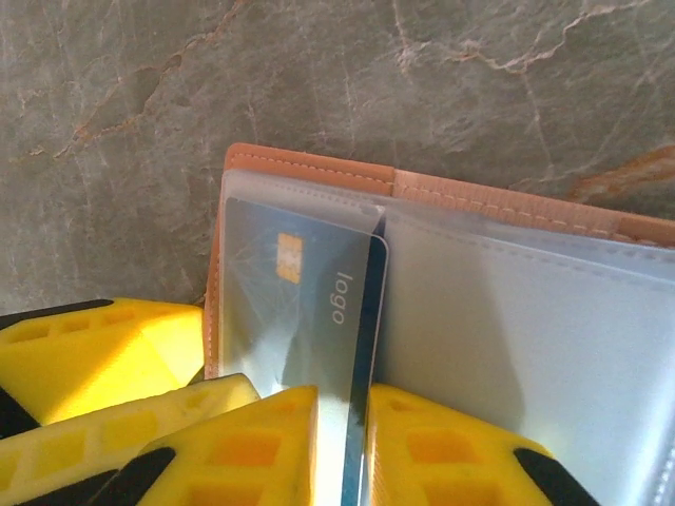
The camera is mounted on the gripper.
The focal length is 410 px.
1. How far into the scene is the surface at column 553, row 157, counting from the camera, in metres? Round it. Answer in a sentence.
The distance from the camera to the surface at column 553, row 157 is 0.08 m.
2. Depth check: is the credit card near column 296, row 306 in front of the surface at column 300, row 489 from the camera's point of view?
no
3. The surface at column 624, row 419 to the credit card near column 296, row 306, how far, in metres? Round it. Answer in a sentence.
The vector from the surface at column 624, row 419 to the credit card near column 296, row 306 has a length of 0.07 m.
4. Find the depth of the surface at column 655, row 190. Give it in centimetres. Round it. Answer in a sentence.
The depth of the surface at column 655, row 190 is 7 cm.
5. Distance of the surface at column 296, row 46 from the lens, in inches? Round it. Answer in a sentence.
The camera sees the surface at column 296, row 46 at a depth of 4 in.
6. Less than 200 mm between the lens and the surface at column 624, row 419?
yes
